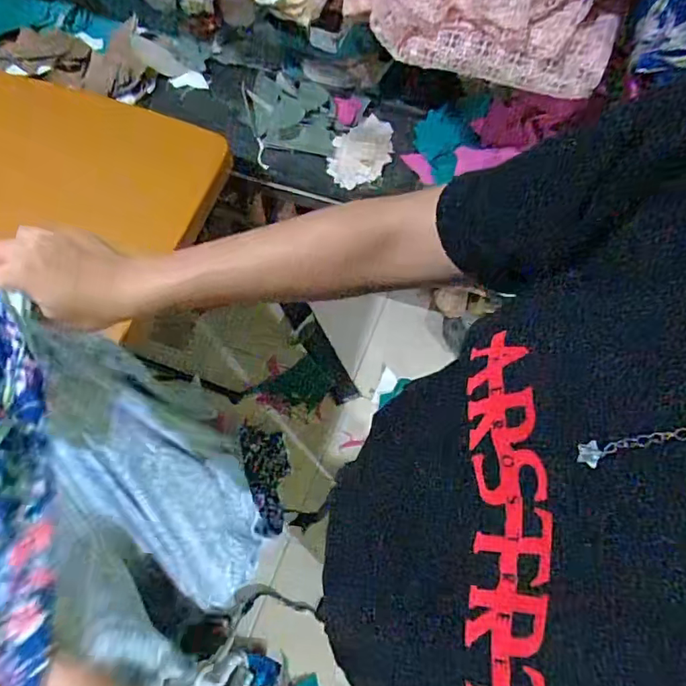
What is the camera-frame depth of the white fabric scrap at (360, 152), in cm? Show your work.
Opposite edges: (370, 114), (370, 185)
True span across the line of sight ≈ 12.5 cm
Span in the image = 185 - 114 = 71 px
Focal length ≈ 520 px
Depth = focal length × true span / span in the image = 520 × 12.5 / 71 = 91.5 cm
